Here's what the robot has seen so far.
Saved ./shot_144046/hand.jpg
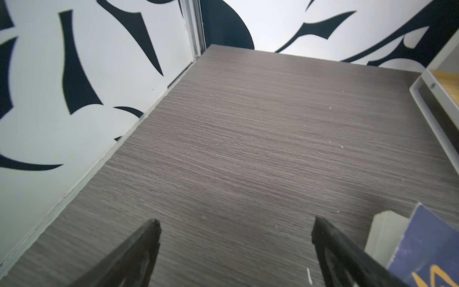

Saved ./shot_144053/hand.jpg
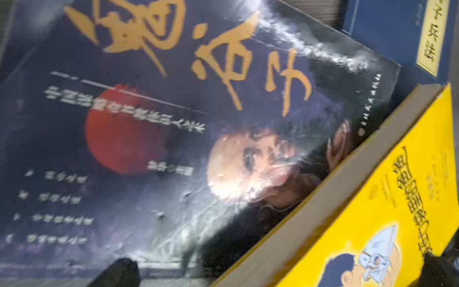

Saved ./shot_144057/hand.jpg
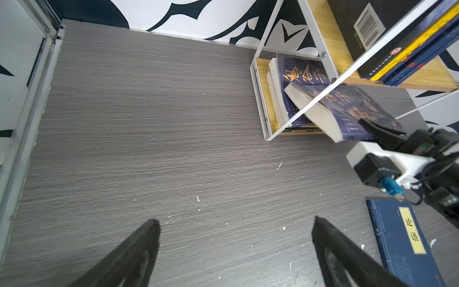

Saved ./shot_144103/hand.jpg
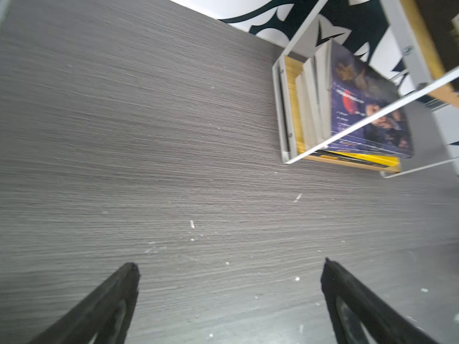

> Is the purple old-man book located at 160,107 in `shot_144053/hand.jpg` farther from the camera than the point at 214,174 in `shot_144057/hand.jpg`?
no
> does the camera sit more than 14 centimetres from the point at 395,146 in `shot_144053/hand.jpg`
yes
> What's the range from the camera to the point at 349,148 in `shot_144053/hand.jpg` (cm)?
19.7 centimetres
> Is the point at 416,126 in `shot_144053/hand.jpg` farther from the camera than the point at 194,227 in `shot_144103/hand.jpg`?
no
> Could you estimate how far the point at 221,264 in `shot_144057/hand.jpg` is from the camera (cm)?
26.5 centimetres
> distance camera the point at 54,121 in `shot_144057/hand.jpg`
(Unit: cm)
27.6 centimetres
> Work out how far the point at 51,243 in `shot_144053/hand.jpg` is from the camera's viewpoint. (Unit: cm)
14.6 centimetres
